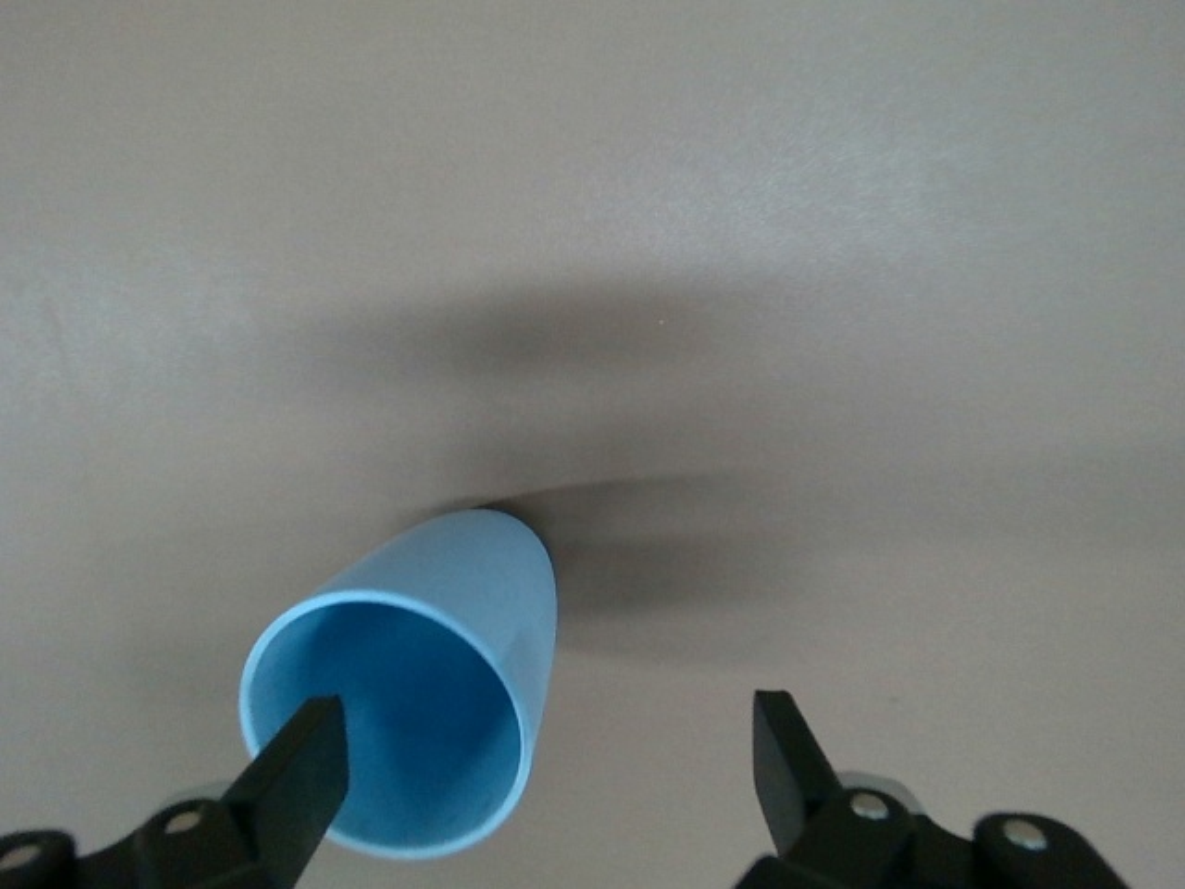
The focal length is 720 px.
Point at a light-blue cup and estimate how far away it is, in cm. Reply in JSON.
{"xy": [430, 638], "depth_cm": 27.2}
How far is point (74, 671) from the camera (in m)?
0.322
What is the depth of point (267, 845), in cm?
11.4
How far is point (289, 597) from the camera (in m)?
0.300
